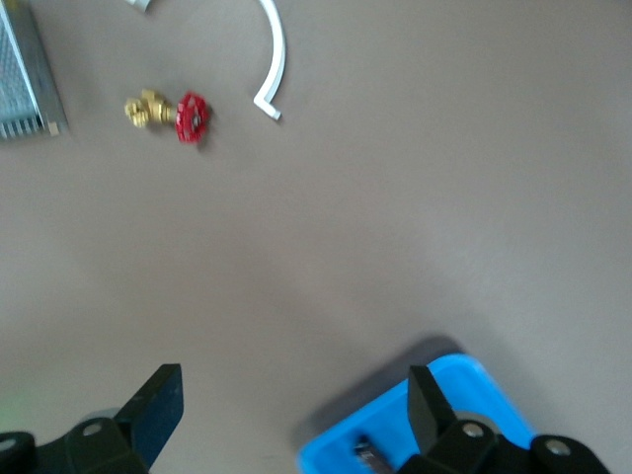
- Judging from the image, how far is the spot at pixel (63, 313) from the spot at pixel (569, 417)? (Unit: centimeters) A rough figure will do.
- about 66 centimeters
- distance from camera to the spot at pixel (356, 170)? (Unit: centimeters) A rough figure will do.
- about 43 centimeters
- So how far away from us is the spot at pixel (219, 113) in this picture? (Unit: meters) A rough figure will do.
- about 0.42 meters
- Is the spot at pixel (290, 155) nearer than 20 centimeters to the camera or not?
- no
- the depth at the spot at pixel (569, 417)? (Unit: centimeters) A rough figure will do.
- about 49 centimeters
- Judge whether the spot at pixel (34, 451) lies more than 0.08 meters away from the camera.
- yes
